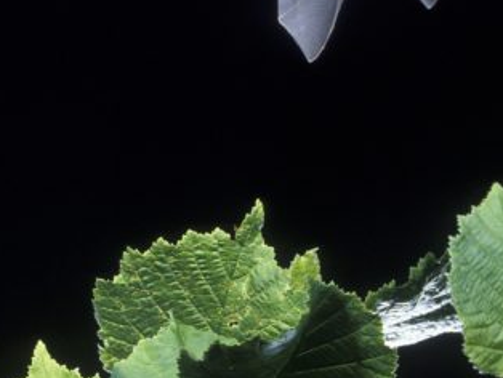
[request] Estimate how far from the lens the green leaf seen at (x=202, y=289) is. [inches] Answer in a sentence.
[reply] The camera is 20.1 inches from the green leaf seen at (x=202, y=289).
